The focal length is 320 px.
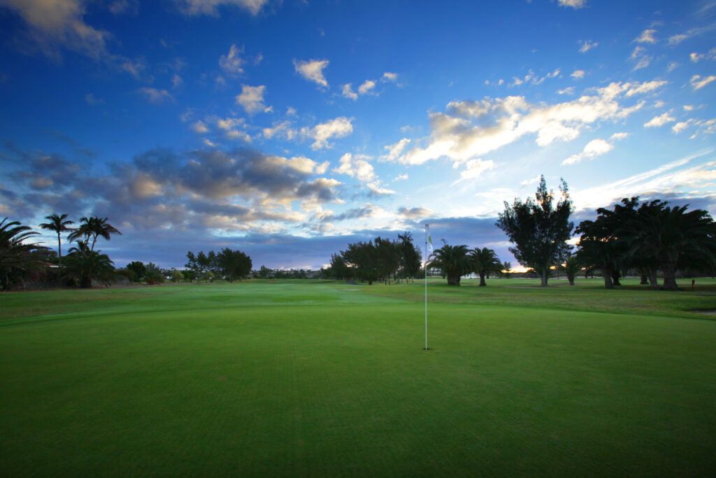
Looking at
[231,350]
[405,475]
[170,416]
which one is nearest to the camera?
[405,475]

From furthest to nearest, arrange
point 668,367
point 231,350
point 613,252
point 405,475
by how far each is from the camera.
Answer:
point 613,252, point 231,350, point 668,367, point 405,475

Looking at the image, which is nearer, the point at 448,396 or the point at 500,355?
the point at 448,396

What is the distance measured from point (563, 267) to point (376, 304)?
60431 millimetres

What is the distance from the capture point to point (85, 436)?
3.62 meters

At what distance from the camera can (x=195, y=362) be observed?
680 cm

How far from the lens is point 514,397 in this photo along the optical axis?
15.3 feet

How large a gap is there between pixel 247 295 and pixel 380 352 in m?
31.3

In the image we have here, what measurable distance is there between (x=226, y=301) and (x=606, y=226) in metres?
46.5

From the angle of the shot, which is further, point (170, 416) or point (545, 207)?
point (545, 207)

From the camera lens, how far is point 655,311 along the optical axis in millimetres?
16609

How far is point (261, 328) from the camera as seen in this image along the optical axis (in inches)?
450

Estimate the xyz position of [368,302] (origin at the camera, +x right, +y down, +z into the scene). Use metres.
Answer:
(0.83, 5.22, 26.55)

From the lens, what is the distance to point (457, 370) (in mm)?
6043

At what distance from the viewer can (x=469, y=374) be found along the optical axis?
5777mm

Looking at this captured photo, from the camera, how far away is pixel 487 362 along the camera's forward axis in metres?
6.57

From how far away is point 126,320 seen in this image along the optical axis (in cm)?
1482

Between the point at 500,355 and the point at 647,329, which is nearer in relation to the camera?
the point at 500,355

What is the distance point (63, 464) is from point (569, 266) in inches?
2972

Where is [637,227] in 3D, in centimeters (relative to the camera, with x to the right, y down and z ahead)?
(3131, -125, 3628)

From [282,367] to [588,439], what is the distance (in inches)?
193

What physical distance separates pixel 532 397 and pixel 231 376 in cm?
487

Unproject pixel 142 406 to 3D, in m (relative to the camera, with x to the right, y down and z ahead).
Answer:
(-2.98, 2.32, 4.48)
